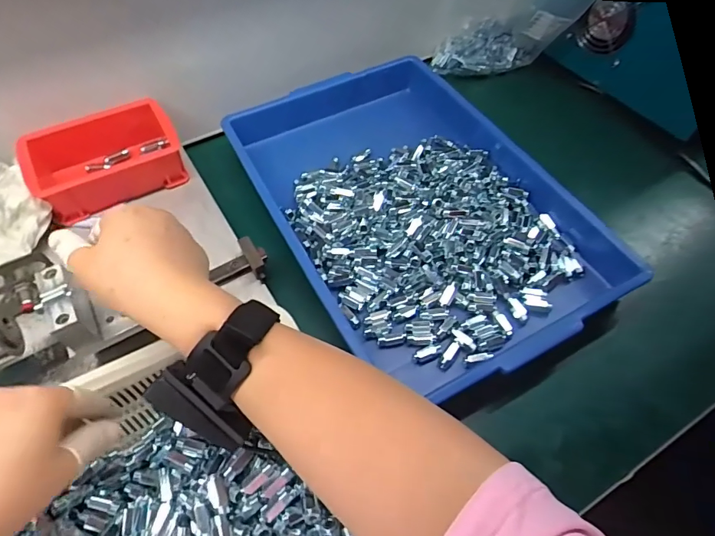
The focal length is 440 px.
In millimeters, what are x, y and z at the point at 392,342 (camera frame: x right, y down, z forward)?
(33, 70, 413)

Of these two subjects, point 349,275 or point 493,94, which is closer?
point 349,275

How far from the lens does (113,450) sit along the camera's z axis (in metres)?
0.363

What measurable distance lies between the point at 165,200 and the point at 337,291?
225 millimetres

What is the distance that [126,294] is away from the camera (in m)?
0.269

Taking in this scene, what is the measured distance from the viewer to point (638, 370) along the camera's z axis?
1.759 feet

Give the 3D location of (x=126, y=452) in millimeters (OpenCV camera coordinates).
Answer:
(-191, 152, 363)

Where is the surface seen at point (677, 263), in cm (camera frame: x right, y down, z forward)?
(47.5, -0.6, 65.5)

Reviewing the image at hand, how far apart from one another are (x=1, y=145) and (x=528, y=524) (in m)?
0.590

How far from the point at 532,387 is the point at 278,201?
0.325m

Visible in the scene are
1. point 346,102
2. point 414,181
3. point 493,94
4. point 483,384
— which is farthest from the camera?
point 493,94

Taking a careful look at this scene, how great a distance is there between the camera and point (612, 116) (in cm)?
60.0

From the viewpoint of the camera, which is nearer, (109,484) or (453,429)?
(453,429)

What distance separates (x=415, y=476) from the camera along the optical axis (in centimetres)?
24.2

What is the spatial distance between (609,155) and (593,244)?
0.630 ft

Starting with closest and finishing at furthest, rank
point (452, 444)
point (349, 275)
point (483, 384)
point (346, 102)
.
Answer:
point (452, 444), point (483, 384), point (349, 275), point (346, 102)

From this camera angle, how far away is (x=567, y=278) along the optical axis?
1.501 ft

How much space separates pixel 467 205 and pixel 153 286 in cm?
32.7

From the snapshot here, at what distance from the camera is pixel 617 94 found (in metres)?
0.594

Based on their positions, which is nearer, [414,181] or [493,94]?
[414,181]

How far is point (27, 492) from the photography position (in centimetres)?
22.5

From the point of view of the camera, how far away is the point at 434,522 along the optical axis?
0.758ft

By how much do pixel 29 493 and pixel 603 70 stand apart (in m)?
0.737
